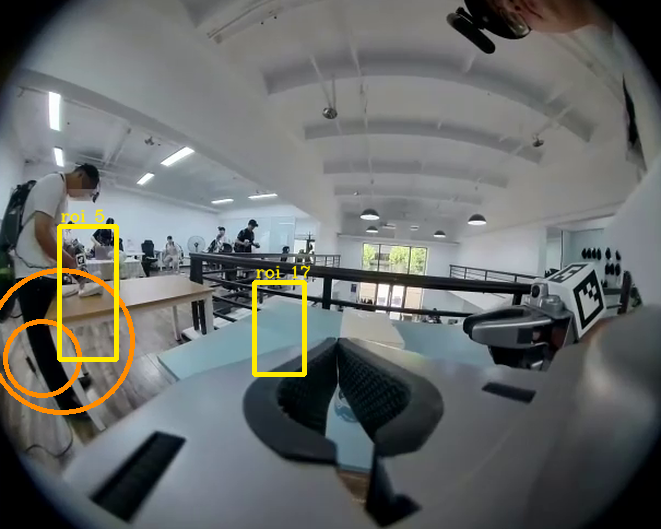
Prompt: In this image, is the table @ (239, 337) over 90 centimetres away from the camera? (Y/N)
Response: N

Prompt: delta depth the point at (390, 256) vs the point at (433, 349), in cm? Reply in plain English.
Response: The extra depth of the point at (390, 256) over the point at (433, 349) is 557 centimetres.

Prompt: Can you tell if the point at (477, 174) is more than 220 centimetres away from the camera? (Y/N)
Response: Y

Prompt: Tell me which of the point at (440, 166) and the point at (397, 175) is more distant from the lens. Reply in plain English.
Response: Between the point at (397, 175) and the point at (440, 166), the one that lies farther from the camera is the point at (397, 175).

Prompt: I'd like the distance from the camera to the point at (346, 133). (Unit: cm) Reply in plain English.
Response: From the lens, the point at (346, 133) is about 286 centimetres away.

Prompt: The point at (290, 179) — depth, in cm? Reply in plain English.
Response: The depth of the point at (290, 179) is 309 centimetres.

